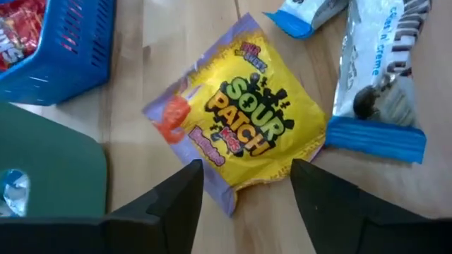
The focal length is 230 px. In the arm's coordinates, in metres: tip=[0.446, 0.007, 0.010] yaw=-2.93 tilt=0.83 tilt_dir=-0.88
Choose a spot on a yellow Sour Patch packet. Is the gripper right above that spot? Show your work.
Yellow Sour Patch packet: at (243, 123)
Going straight down, the gripper lands at: (249, 169)
Error right in the picture ≈ 0.000 m
Error up in the picture ≈ 0.020 m
Picture right, in the arm's axes = (cos(yaw), sin(yaw)) = (cos(-2.93), sin(-2.93)) = (-0.978, -0.210)
Picture up, in the arm's axes = (-sin(yaw), cos(yaw)) = (0.210, -0.978)
Move = error right · picture right + error up · picture up = 0.000 · (-0.978, -0.210) + 0.020 · (0.210, -0.978) = (0.004, -0.020) m
Target = tip + move = (0.446, 0.007) + (0.004, -0.020) = (0.450, -0.013) m
Distance to move = √(0.004² + (-0.020)²) = 0.02040 m
Lined up (within 0.02 m)? 0.02040 ≥ 0.02, so no
